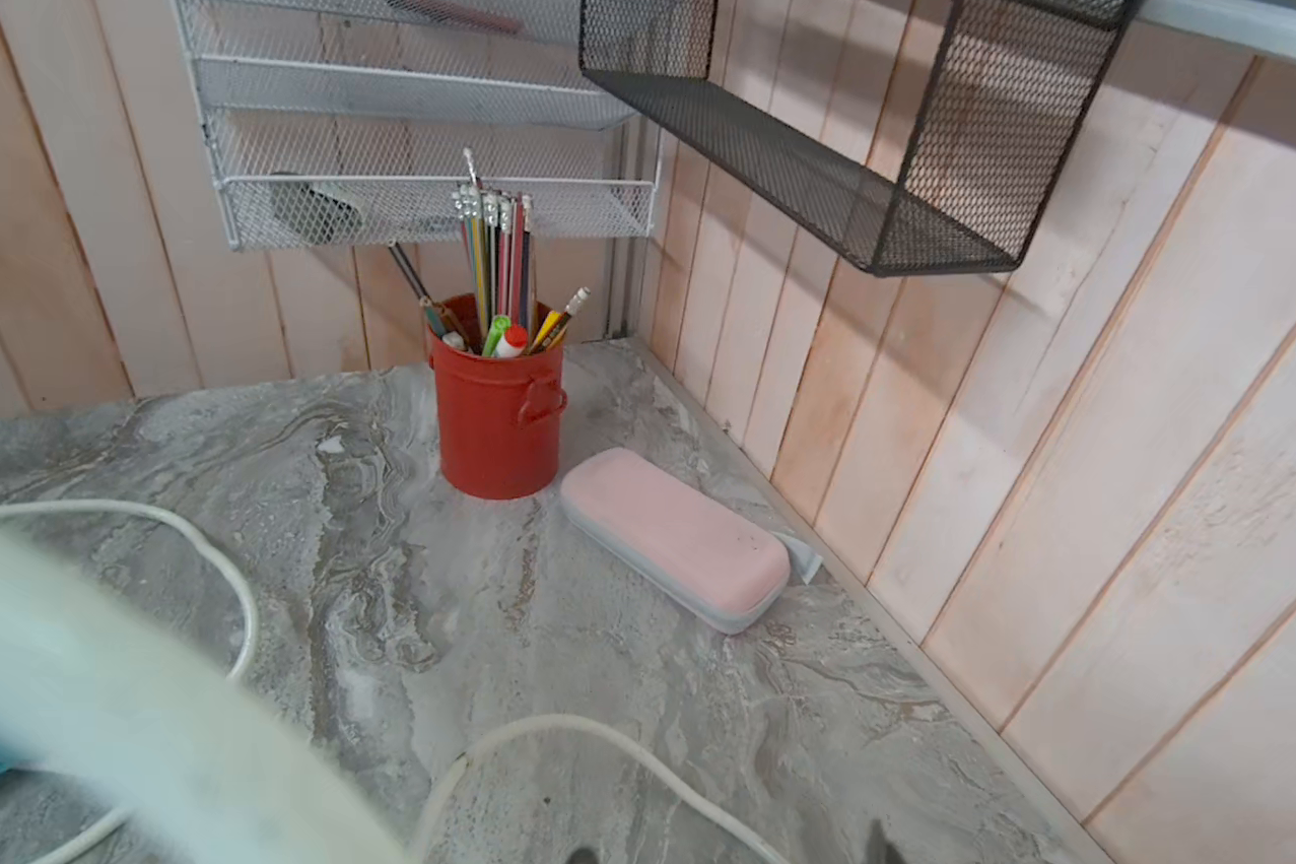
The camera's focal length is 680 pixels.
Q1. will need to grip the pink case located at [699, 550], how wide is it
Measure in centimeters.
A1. 7.1

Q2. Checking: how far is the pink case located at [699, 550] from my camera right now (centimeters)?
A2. 46.7

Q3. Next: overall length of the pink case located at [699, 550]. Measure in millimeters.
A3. 171

